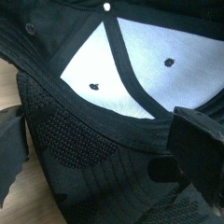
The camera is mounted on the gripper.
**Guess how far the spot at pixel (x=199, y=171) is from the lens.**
Looks like 3.4 in.

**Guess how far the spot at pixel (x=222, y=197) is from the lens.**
Looks like 3.0 in.

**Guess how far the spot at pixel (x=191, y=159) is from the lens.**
Looks like 3.5 in.

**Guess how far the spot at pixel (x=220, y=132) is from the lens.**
Looks like 3.2 in.

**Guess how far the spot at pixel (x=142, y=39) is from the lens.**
Looks like 7.9 in.

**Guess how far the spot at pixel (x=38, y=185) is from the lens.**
Looks like 5.0 in.

